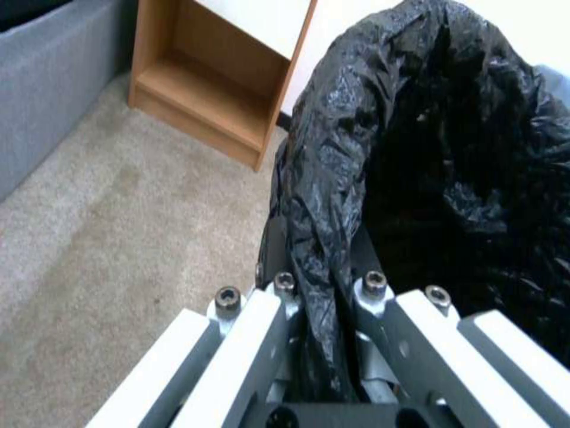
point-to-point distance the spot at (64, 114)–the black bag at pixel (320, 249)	70.6 cm
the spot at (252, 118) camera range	93.7 cm
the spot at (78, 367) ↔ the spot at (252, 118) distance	68.6 cm
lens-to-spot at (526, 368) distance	6.4 cm
